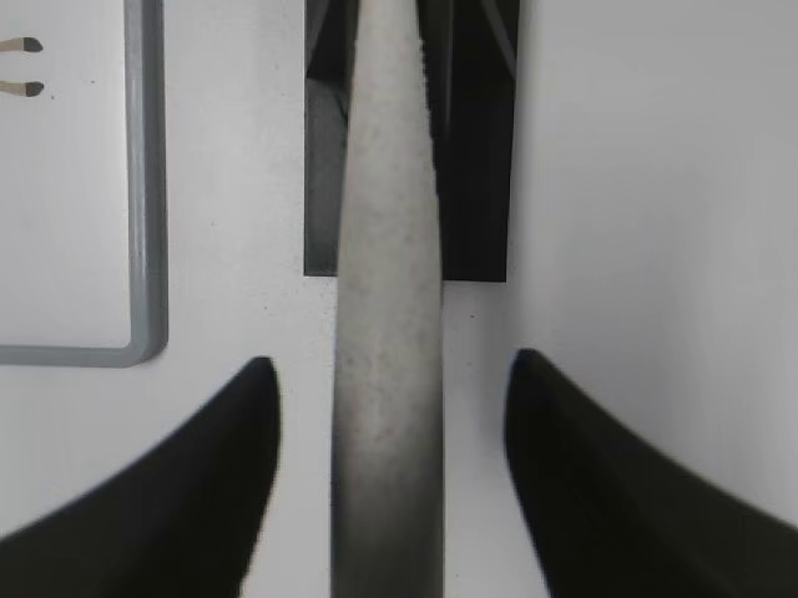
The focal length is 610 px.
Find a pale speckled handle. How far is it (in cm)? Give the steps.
Pixel: (389, 393)
Edges: (338, 299), (440, 299)
Size in the image = 440 - 338 = 102 px
Physical size: about 1.7 cm
Depth = focal length * physical size / size in the image = 610 * 1.7 / 102 = 10.2 cm
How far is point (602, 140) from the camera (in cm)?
22.8
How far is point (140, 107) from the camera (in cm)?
22.7
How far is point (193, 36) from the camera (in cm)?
22.8
